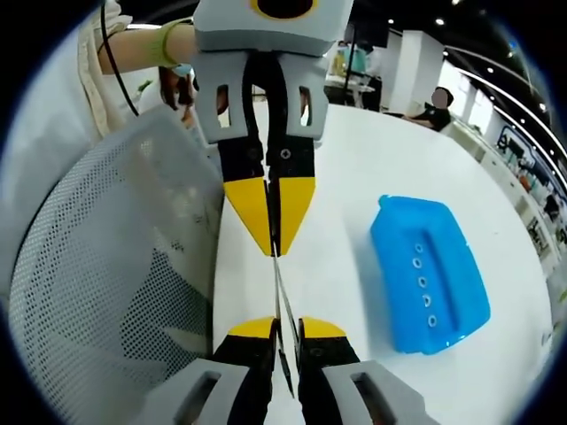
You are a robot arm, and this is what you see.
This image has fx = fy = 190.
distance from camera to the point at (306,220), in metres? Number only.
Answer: 0.229
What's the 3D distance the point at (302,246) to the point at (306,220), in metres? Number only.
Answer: 0.039
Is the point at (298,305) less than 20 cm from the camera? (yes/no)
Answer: Yes
